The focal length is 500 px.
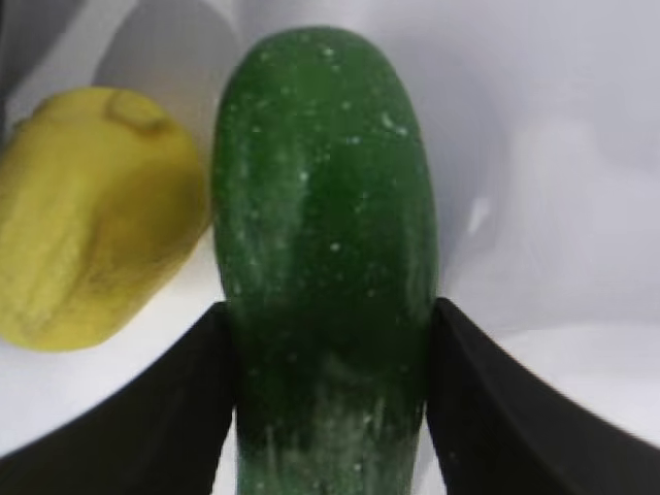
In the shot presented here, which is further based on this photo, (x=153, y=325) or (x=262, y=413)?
(x=153, y=325)

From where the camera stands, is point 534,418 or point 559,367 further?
point 559,367

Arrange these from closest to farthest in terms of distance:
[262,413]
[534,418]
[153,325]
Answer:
1. [534,418]
2. [262,413]
3. [153,325]

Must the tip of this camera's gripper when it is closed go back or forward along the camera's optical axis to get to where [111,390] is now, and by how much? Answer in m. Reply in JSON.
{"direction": "forward", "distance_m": 0.072}

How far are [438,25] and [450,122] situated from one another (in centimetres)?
2.4

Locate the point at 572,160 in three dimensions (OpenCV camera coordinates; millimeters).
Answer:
(59, -17, 125)

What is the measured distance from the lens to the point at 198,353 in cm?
9.2

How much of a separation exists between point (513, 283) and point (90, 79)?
0.468 ft

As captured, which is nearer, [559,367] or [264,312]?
[264,312]

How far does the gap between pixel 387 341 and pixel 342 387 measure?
0.040 feet

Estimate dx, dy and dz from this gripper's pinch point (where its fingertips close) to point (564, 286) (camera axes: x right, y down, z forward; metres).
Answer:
(0.062, -0.010, 0.012)

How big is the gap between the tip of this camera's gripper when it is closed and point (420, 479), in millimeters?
72

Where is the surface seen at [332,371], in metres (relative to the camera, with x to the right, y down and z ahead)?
(0.000, 0.028, 0.097)

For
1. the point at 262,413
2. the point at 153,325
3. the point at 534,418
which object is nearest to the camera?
the point at 534,418

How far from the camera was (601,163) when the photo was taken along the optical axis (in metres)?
0.12

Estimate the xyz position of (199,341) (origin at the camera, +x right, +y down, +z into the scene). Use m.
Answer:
(-0.025, 0.021, 0.095)

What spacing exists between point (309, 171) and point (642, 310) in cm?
9.5

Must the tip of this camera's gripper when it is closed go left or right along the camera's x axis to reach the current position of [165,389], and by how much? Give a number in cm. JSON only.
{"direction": "left", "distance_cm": 2.5}

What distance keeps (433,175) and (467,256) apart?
0.079 ft

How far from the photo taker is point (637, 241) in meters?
0.12

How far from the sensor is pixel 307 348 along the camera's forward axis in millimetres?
96

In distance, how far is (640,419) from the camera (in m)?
0.14

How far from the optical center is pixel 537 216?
131 millimetres

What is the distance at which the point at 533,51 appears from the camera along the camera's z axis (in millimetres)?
124

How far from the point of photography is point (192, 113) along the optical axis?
0.502ft

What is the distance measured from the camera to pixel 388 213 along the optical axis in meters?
0.10

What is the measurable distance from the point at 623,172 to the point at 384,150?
66mm
